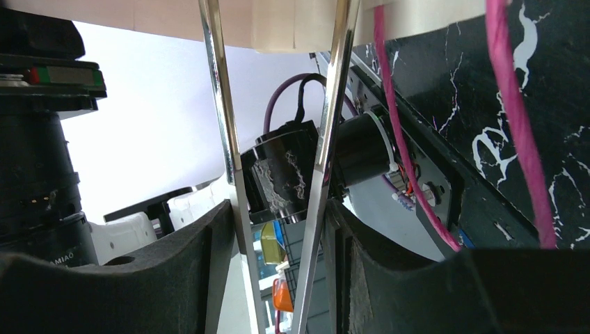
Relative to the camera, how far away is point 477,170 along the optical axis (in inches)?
6.81

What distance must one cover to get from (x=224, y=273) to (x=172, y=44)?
467mm

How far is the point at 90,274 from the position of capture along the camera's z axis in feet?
0.14

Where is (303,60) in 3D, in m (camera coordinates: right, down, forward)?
(0.016, -0.206, 0.565)

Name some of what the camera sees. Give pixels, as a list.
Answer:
- thin pink cord handle (398, 139)

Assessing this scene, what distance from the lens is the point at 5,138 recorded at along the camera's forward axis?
135 millimetres

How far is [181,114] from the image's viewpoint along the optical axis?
566mm

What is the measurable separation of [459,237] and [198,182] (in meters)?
0.55

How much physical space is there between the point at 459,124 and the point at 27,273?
19.1cm

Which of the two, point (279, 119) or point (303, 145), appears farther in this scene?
point (279, 119)

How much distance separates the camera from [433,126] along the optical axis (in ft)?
0.68

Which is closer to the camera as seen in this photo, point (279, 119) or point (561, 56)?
point (561, 56)

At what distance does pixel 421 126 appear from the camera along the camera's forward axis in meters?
0.23

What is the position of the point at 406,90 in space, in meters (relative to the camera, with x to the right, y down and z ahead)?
(0.084, -0.060, 0.227)

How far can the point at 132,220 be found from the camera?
0.36 m

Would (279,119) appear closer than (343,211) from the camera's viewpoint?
No

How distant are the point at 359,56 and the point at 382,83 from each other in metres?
0.05

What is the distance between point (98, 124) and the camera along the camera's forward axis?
528 mm
